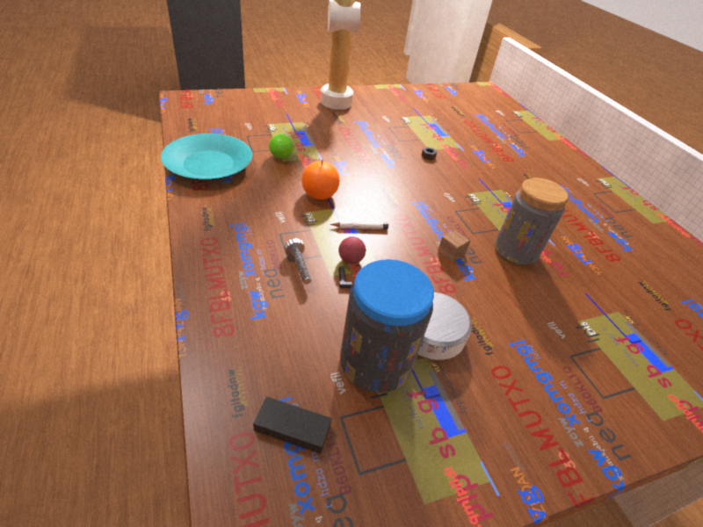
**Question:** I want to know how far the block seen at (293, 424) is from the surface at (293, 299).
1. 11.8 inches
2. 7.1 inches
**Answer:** 2

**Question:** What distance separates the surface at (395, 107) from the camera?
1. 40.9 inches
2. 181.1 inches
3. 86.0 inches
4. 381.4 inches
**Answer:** 1

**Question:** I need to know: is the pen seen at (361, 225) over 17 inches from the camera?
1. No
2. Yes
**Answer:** 2

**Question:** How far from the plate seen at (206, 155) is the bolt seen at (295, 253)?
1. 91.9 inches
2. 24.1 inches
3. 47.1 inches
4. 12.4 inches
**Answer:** 4

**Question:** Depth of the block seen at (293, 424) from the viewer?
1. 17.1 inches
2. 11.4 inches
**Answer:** 1

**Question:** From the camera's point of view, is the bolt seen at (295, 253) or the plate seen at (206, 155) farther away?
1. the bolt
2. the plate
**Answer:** 2

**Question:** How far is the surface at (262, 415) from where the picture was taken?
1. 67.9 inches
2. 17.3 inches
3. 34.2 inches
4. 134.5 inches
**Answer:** 2

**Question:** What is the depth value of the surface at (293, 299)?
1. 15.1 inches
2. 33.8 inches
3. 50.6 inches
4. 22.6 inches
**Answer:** 4

